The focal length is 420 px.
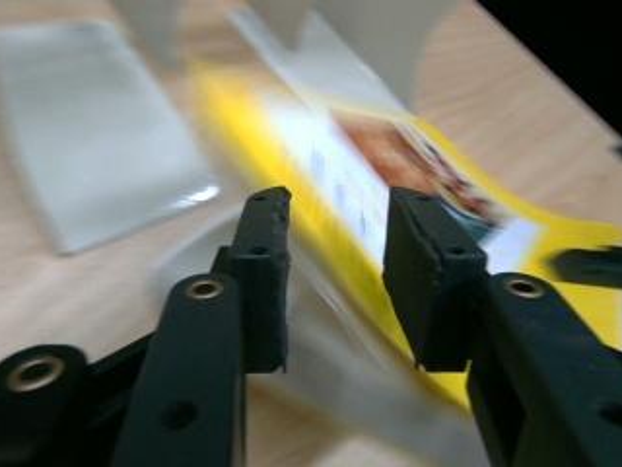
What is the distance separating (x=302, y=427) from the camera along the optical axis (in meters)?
0.178

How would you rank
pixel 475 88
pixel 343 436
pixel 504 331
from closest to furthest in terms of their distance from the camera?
pixel 504 331 < pixel 343 436 < pixel 475 88

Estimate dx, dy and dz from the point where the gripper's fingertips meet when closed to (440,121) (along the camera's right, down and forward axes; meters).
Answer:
(0.099, -0.085, 0.229)

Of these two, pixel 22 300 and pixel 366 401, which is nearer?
pixel 22 300

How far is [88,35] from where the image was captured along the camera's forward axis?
0.238 m

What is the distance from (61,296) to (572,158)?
1.384 feet

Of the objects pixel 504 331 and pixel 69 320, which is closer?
pixel 504 331

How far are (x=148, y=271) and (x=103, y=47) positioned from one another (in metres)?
0.141

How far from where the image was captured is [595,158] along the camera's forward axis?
411mm

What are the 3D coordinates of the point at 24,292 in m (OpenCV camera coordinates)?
(-0.112, 0.023, 0.163)

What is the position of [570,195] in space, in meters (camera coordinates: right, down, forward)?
(0.221, -0.032, 0.358)

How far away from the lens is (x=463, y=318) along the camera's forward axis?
0.084 metres

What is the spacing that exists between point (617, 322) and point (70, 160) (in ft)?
0.820

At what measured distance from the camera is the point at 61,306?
0.166m

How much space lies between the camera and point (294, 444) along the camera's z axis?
0.568 ft

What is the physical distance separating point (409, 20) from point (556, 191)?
0.615ft

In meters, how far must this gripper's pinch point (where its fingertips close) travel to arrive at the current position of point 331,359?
0.111

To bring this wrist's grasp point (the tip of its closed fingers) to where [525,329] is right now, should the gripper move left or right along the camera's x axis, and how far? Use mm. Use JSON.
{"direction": "right", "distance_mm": 29}

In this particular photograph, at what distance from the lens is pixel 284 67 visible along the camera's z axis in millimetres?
292

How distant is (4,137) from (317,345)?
6.82 inches

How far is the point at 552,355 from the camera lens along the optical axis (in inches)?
2.37

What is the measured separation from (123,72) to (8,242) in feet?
0.377

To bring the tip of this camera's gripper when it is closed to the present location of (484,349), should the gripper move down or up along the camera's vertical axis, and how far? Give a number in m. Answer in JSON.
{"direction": "down", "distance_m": 0.026}

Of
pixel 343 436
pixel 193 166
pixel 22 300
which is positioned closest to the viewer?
pixel 22 300

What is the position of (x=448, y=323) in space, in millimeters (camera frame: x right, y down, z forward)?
(27, 18, 84)

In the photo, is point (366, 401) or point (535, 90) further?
point (535, 90)

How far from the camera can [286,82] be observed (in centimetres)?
28.5
